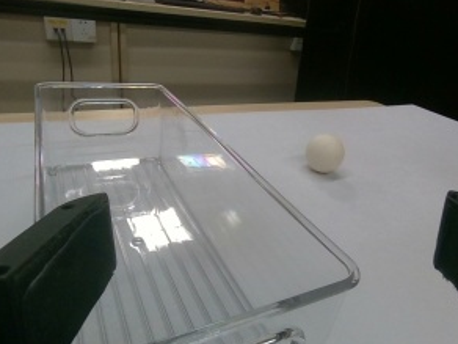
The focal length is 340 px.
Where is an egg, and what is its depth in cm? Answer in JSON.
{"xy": [325, 154], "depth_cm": 33.8}
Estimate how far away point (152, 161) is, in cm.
33.2
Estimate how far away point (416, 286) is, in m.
0.228
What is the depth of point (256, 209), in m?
0.178
